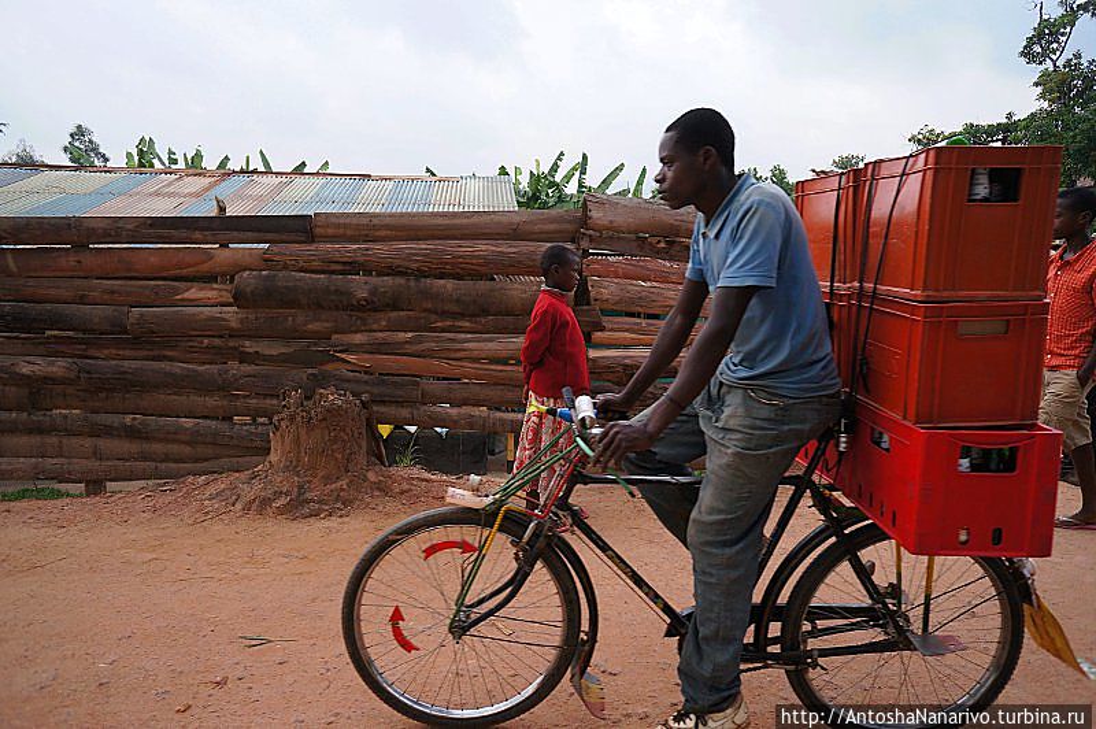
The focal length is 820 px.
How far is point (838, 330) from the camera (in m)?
2.908
